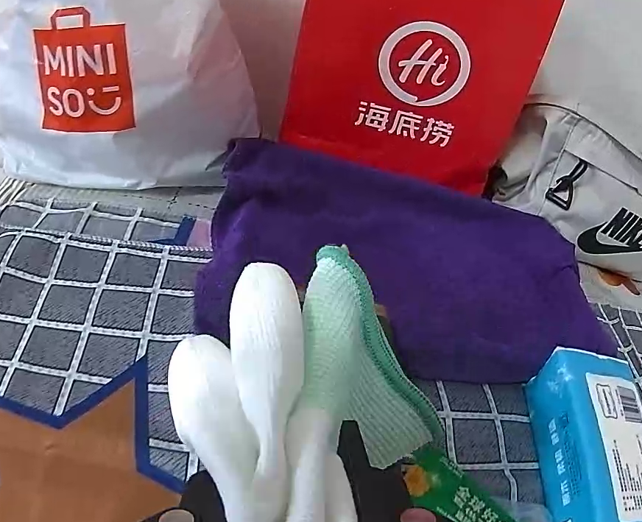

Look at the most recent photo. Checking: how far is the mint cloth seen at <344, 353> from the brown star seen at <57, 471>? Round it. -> Roughly 20 centimetres in a straight line.
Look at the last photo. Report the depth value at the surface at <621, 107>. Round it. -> About 52 centimetres from the camera.
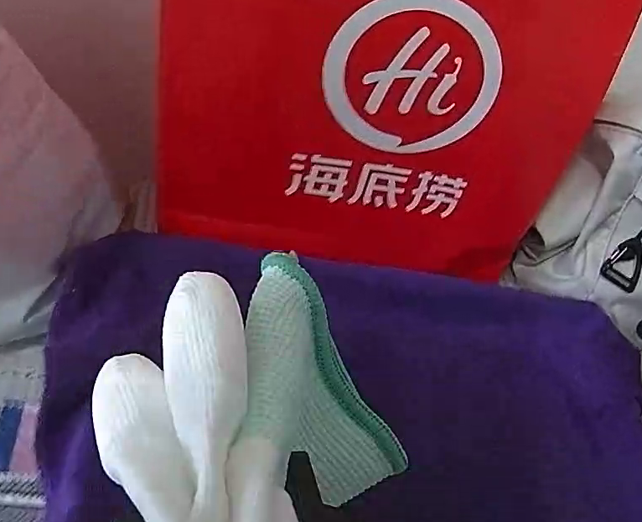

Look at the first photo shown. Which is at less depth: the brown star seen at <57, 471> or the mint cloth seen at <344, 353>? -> The mint cloth is nearer the lens.
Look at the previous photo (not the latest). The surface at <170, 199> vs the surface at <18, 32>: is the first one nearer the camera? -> No
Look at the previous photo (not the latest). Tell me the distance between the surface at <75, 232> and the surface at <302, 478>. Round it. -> Around 33 centimetres, point to point.
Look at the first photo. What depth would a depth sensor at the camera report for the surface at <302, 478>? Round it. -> Around 8 centimetres.
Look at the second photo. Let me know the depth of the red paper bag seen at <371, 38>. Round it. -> About 21 centimetres.
